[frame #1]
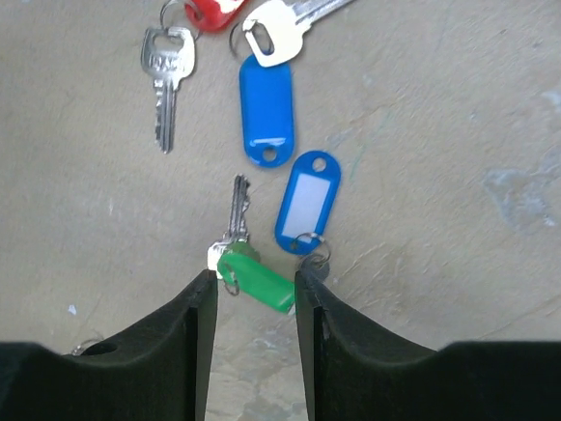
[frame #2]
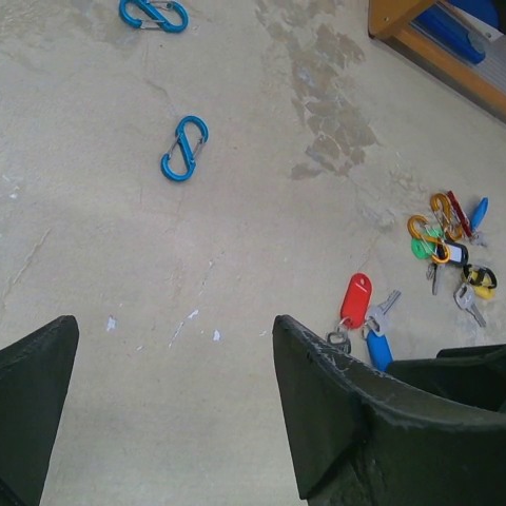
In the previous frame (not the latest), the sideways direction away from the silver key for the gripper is right.
